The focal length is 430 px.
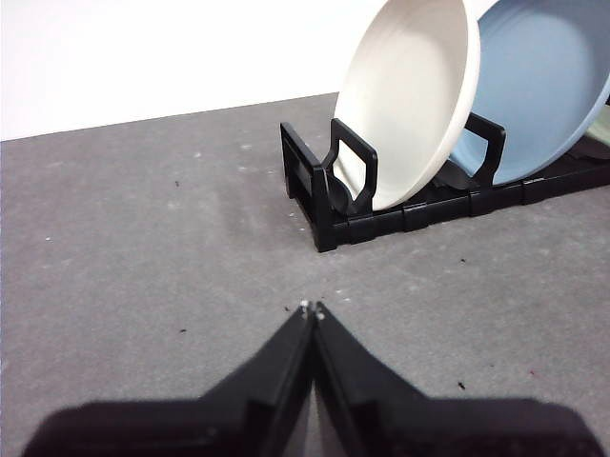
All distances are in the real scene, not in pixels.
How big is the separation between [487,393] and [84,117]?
2.334 feet

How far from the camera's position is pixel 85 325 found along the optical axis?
30.9 cm

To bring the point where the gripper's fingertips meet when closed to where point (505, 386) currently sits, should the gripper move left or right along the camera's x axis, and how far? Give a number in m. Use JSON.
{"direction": "right", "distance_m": 0.109}

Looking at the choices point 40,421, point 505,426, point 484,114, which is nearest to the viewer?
point 505,426

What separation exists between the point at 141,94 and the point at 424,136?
53.1 cm

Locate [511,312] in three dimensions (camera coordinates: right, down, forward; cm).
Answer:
(13.4, 5.6, 29.2)

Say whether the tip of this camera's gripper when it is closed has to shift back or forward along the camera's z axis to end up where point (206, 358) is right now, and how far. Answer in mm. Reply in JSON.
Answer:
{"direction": "forward", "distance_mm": 144}

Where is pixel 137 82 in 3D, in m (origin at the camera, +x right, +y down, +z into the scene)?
(-0.282, -0.238, 0.703)

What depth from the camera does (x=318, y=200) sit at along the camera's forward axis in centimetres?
34.6

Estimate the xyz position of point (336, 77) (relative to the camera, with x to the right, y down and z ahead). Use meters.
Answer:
(0.045, -0.277, 0.791)

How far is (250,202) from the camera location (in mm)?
453

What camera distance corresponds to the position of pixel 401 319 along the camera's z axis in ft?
0.970

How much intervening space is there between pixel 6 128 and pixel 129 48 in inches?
9.11

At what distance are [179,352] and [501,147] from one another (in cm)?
30.9

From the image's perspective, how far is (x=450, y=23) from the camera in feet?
1.131

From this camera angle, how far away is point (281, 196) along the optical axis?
1.508 ft

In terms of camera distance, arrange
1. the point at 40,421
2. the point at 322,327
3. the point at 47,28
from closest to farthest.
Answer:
the point at 322,327 < the point at 40,421 < the point at 47,28

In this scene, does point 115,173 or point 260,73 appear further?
point 260,73

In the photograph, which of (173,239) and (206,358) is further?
(173,239)

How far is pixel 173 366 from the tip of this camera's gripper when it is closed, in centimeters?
17.5

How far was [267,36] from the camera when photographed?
0.723 meters

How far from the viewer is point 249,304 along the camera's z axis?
12.52 inches

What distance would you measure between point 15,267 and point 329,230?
0.272 m

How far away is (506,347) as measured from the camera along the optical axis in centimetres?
26.8

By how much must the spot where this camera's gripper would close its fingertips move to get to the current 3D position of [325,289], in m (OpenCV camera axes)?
(0.010, 0.019, 0.195)

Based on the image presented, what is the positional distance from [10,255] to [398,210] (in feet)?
1.152

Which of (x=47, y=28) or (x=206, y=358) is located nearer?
(x=206, y=358)
